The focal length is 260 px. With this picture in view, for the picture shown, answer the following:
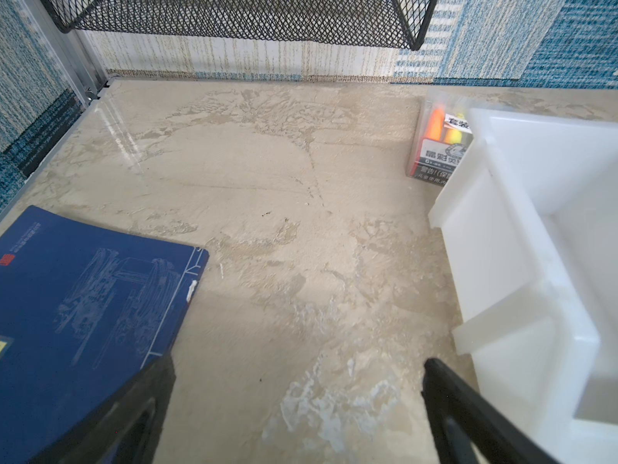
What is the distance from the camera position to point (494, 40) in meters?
0.367

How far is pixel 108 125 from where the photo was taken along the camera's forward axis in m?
0.280

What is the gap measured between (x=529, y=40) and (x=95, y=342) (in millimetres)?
578

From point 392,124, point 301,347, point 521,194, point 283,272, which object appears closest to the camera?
point 521,194

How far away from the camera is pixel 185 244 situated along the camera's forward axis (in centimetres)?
20.2

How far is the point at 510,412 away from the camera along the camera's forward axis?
0.438ft

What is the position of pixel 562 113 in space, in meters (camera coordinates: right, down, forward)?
(0.316, -0.139, 0.335)

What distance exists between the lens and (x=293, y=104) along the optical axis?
1.055ft

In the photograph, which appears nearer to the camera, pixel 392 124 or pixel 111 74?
pixel 392 124

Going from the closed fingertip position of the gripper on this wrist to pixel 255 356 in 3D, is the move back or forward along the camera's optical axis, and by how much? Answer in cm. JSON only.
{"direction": "forward", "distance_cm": 6.5}

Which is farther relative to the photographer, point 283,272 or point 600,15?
point 600,15

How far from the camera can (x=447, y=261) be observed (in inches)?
8.10

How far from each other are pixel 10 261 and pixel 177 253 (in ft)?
0.336

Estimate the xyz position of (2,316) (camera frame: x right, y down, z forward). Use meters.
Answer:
(-0.181, 0.047, 0.147)

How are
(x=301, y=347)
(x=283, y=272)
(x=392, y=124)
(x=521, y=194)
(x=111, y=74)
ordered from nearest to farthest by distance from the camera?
(x=521, y=194)
(x=301, y=347)
(x=283, y=272)
(x=392, y=124)
(x=111, y=74)

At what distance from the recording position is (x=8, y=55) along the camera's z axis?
0.879 ft

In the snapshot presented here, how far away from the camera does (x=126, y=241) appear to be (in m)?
0.185

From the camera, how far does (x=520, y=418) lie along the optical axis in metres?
0.123

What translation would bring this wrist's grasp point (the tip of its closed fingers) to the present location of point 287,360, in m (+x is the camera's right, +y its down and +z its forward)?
(-0.009, 0.025, 0.066)

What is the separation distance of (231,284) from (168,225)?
0.076m

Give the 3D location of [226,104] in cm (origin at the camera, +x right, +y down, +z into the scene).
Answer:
(-10.3, -14.8, 31.5)

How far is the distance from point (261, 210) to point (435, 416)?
17.5 cm

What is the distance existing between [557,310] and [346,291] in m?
0.109

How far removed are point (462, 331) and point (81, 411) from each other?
8.51 inches

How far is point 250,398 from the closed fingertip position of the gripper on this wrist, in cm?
7.3

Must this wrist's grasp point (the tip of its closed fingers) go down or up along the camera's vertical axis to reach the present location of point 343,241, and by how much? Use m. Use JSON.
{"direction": "up", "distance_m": 0.042}

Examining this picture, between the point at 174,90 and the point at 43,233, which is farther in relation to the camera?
the point at 174,90
